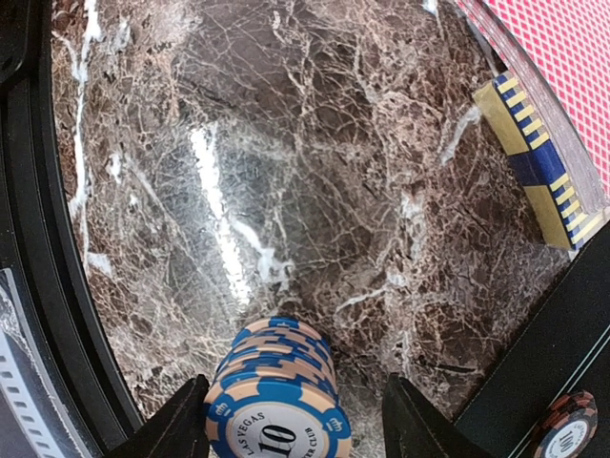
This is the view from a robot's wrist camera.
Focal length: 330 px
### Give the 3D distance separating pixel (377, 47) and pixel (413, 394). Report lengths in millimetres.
Approx. 114 mm.

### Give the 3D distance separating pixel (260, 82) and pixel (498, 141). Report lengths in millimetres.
Approx. 90 mm.

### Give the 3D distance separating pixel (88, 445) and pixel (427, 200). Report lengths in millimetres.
Approx. 217 mm.

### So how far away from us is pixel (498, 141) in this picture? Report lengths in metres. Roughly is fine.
Approx. 0.10 m.

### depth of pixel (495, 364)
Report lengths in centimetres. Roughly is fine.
Approx. 11 cm.

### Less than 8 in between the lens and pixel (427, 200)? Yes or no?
Yes.

